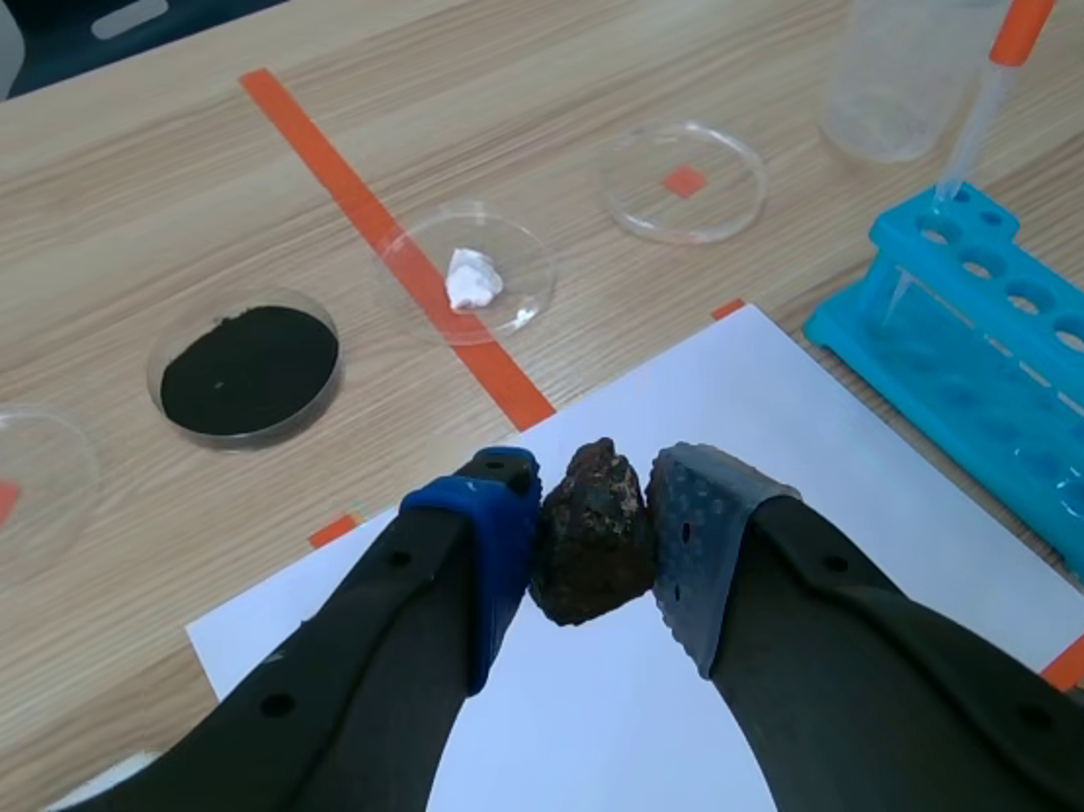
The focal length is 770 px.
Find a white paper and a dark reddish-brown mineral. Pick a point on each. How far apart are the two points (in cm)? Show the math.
White paper: at (579, 783), depth ≈ 26.8 cm
Dark reddish-brown mineral: at (592, 533), depth ≈ 13.1 cm
Offset across the image ≈ 9.7 cm
Depth offset = 26.8 - 13.1 = 13.7 cm
Distance = sqrt(offset across the image^2 + depth offset^2) = sqrt(9.7^2 + 13.7^2) = 16.8 cm
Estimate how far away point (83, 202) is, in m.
0.42
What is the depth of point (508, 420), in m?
0.35
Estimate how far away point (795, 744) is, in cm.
10.3
